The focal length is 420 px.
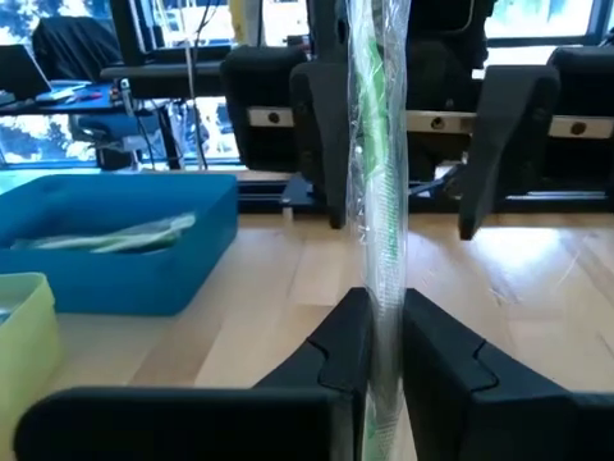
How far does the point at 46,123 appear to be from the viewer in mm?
3340

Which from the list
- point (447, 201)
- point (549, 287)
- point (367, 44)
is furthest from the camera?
point (447, 201)

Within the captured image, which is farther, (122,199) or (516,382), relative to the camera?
(122,199)

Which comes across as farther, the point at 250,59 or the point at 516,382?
the point at 250,59

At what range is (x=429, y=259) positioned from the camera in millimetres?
423

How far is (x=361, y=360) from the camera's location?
0.067 meters

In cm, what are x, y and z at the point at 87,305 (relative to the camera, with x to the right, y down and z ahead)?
(-19.2, 6.6, 37.9)

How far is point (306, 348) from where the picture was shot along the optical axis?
7.2 centimetres

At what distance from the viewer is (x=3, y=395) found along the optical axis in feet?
0.878

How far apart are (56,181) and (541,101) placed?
55.6 centimetres

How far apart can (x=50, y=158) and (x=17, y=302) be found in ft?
12.104

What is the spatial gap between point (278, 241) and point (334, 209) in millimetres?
350

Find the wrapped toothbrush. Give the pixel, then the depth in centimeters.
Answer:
(381,336), 9.1 centimeters

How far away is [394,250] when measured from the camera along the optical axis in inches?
3.86

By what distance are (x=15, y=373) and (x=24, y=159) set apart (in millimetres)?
3893

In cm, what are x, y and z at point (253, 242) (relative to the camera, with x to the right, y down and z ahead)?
(-6.0, 1.4, 48.6)

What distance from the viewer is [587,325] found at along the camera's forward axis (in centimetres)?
31.2

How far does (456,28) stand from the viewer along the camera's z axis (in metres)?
0.186
